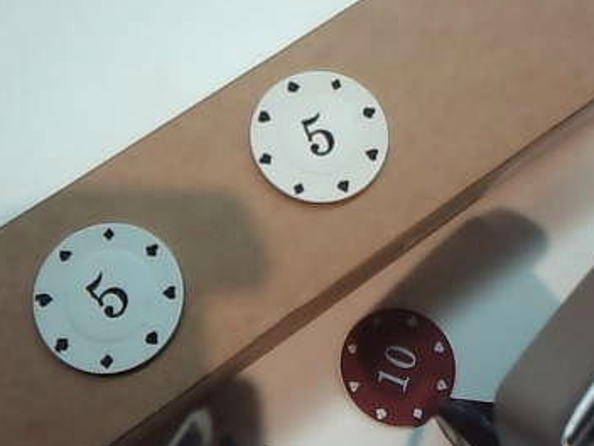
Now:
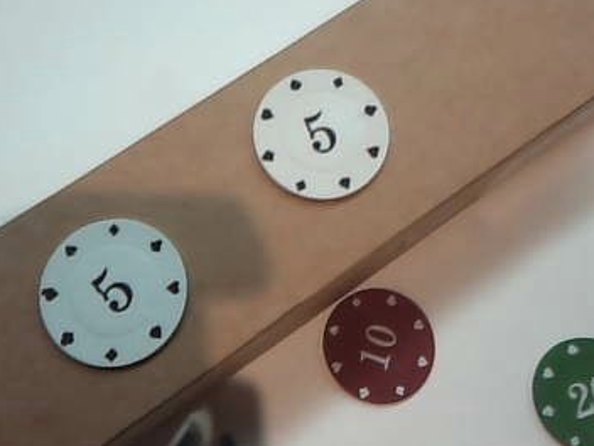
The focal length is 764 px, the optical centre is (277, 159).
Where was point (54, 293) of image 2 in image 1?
[48, 298]
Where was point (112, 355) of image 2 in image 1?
[107, 361]
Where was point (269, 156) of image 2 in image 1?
[266, 159]
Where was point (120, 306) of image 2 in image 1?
[115, 311]
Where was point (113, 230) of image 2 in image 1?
[108, 234]
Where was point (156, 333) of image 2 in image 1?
[152, 339]
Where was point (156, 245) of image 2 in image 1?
[151, 250]
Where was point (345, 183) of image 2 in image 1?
[343, 186]
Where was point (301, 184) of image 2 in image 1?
[299, 188]
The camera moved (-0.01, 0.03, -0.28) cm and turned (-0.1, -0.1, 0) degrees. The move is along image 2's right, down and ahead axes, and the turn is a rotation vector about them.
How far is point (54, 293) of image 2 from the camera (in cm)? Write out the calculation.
Match in image 1: (48, 298)
Lens distortion: small
Without the rotation = (48, 298) rotated by (0.1, 0.1, 0) degrees = (50, 297)
Parallax in x = 50 − 54 = -4 px, too small to triangulate
Estimated depth ≈ 20.1 cm
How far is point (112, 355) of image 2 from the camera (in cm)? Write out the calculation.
Match in image 1: (107, 361)
Lens distortion: small
Without the rotation = (107, 361) rotated by (0.1, 0.1, 0) degrees = (108, 359)
Parallax in x = 108 − 112 = -4 px, too small to triangulate
Estimated depth ≈ 19.7 cm
